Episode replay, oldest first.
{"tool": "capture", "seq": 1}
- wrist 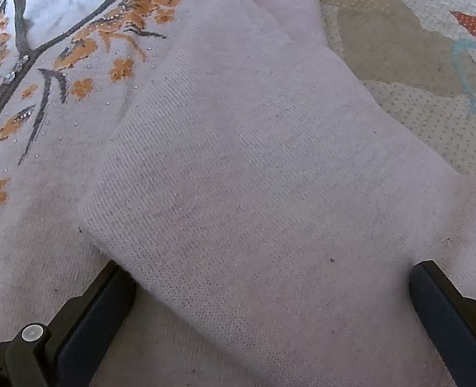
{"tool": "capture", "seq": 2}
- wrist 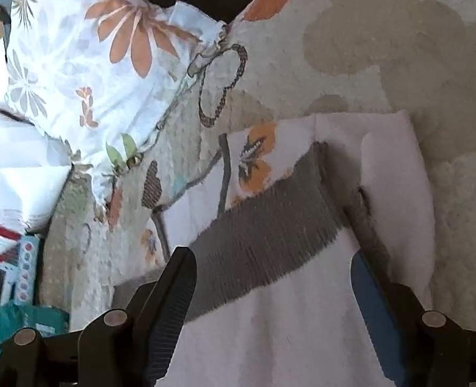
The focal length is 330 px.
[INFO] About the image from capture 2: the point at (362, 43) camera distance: 21.3 centimetres
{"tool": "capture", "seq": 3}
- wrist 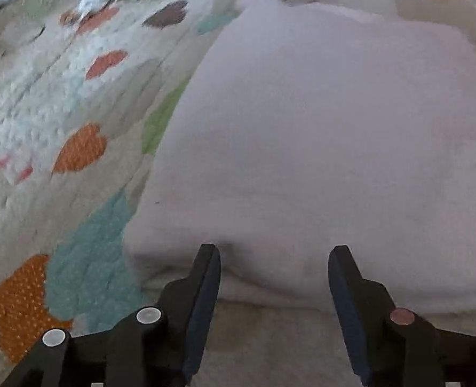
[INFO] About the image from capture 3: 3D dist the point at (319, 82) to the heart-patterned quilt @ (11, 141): 32.8 centimetres
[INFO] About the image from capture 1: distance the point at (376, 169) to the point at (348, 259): 4.1 centimetres
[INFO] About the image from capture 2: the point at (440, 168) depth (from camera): 15.2 centimetres
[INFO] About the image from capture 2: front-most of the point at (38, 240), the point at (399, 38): the point at (399, 38)
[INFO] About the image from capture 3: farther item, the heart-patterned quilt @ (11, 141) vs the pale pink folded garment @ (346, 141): the heart-patterned quilt
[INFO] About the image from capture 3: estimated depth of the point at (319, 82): 17.2 centimetres
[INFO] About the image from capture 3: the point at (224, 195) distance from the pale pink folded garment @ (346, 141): 6.4 centimetres
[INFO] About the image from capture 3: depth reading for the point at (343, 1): 32.8 centimetres
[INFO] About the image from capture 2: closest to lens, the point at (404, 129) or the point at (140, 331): the point at (140, 331)
